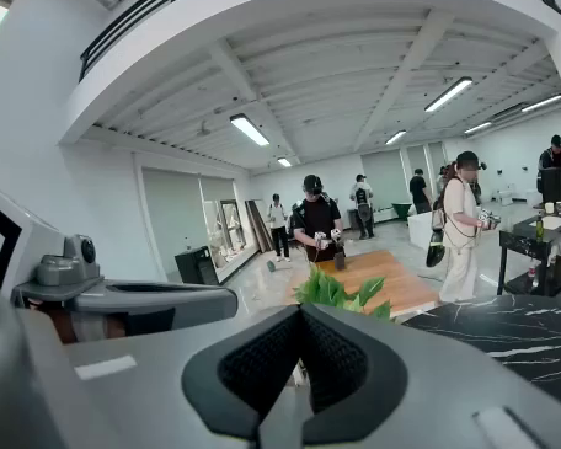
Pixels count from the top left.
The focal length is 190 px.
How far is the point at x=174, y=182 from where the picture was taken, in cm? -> The camera is 337.0 cm from the point at x=174, y=182.
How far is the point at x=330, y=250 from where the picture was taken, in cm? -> The camera is 183.6 cm from the point at x=330, y=250.
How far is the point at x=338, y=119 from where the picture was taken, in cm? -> The camera is 332.0 cm from the point at x=338, y=119.
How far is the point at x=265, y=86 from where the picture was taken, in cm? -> The camera is 194.6 cm from the point at x=265, y=86.
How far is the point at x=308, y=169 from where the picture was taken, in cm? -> The camera is 482.7 cm from the point at x=308, y=169.
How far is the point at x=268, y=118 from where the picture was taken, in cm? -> The camera is 262.1 cm from the point at x=268, y=118.
